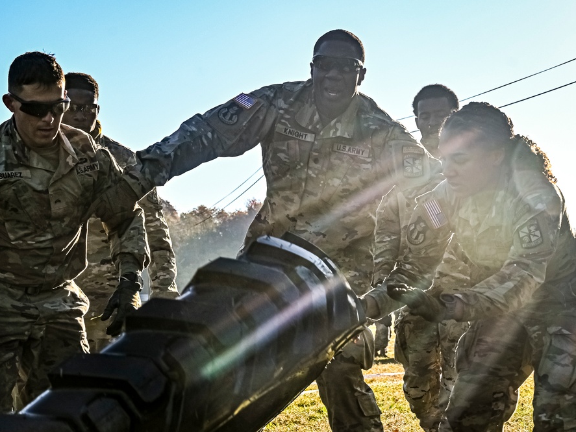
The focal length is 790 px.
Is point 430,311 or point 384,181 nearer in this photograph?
point 430,311

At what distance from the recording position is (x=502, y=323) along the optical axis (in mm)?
4694

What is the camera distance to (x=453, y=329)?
706 centimetres

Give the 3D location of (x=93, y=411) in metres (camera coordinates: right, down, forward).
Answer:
(-0.29, 0.29, 1.15)

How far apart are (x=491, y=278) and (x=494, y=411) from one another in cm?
101

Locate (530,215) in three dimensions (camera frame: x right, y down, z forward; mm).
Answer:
(1284, -3, 4166)

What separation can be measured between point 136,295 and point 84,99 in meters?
3.37

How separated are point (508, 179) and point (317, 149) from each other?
4.47 feet

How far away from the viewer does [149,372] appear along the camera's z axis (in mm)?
1158

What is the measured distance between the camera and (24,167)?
455 centimetres

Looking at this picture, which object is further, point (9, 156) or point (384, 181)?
point (384, 181)

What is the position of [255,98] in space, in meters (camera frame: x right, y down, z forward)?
(-0.21, -0.76, 5.12)

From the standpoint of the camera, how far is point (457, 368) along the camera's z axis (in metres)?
4.83

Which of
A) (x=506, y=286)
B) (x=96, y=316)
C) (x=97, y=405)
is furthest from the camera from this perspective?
(x=96, y=316)

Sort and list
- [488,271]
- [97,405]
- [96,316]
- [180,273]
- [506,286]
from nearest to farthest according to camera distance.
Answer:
[97,405], [506,286], [488,271], [96,316], [180,273]

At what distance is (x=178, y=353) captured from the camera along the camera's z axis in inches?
46.0

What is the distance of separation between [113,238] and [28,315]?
0.71 m

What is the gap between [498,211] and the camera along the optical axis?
14.9 feet

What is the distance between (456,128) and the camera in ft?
14.6

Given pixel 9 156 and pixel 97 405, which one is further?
pixel 9 156

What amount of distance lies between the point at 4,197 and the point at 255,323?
3.61 meters

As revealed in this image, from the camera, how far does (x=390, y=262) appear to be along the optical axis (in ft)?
16.4

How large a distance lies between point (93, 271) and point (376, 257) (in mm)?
3324
